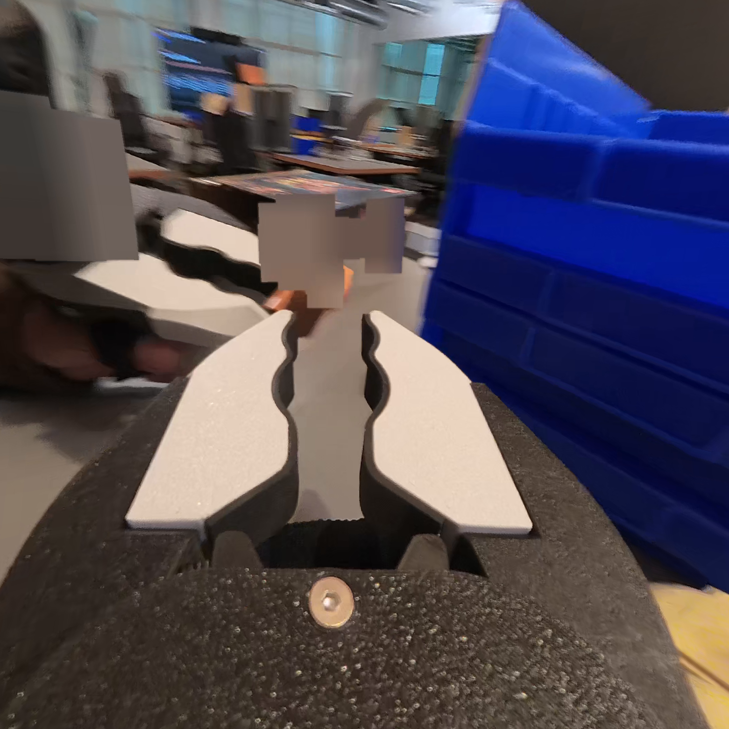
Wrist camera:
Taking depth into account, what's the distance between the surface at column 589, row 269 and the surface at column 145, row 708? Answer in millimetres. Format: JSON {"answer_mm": 189}
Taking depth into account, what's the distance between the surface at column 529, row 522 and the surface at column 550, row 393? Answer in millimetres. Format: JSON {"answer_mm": 145}
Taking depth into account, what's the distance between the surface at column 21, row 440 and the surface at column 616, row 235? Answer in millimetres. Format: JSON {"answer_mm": 320}
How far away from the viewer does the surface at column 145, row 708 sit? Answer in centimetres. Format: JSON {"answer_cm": 4}
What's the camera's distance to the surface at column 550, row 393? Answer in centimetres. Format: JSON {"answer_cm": 20}
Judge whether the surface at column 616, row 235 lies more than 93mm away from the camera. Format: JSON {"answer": true}
